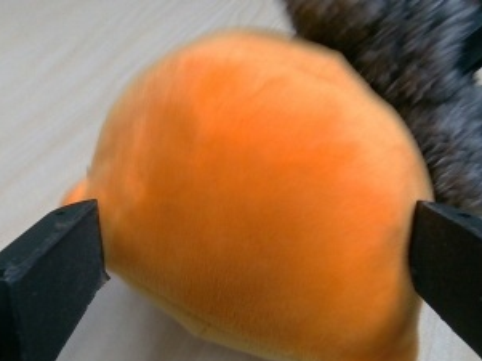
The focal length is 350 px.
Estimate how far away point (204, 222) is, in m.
0.09
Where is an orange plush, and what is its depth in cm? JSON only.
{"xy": [257, 182], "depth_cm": 8.1}
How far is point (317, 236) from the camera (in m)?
0.08
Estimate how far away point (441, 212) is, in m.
0.08
